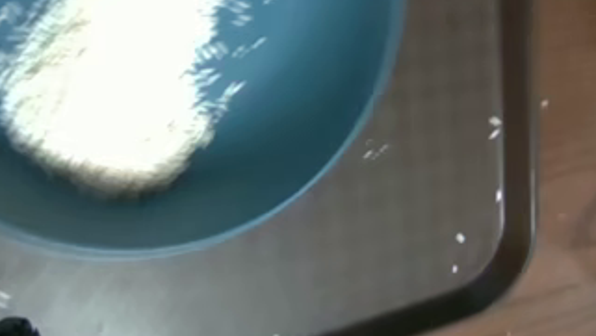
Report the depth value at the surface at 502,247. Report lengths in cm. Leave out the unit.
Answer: 36.5
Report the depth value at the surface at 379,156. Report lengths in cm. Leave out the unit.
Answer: 31.9
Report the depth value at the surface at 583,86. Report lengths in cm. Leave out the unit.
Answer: 36.3
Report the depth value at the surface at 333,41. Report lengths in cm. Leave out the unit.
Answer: 27.3
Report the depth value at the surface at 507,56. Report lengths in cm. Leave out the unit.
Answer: 33.7
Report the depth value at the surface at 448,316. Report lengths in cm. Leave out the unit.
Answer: 36.1
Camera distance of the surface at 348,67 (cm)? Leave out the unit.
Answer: 26.8
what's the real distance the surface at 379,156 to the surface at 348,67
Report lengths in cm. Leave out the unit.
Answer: 6.7
